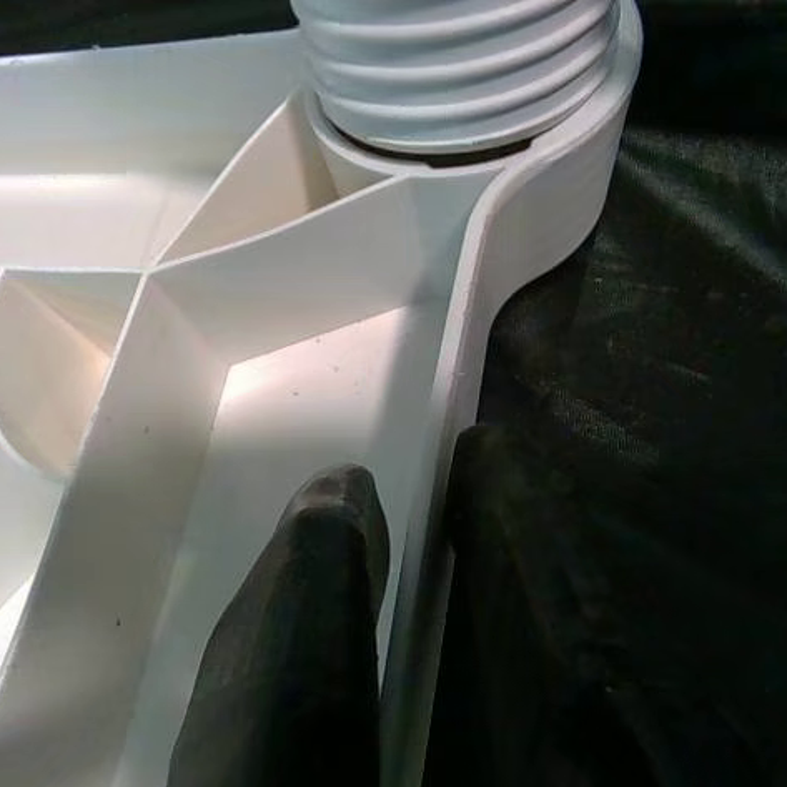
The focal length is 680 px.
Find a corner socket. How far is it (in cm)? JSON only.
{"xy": [463, 75], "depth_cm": 9.9}
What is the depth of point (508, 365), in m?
0.13
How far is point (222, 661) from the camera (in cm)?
6.5
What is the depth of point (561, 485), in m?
0.08
